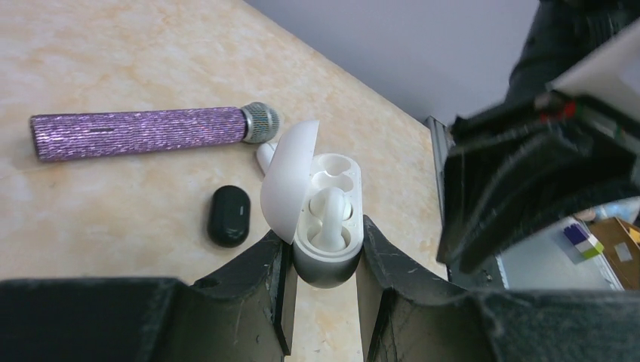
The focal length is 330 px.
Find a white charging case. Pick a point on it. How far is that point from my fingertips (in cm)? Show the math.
Where the fingertips would meet: at (325, 223), depth ≈ 14.9 cm
White charging case: at (318, 177), depth ≈ 13.2 cm
Ahead = object depth − fingertip depth = 13.2 − 14.9 = -1.7 cm
Right of the fingertips ≈ -0.3 cm
Down from the fingertips ≈ -2.1 cm
Distance = √(ahead² + right² + down²) = √((-1.7)² + (-0.3)² + (-2.1)²) = 2.7 cm
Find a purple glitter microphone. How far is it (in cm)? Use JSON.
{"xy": [87, 135], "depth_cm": 26.6}
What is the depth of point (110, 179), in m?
0.287
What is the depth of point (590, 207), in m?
0.184
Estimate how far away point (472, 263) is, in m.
0.228
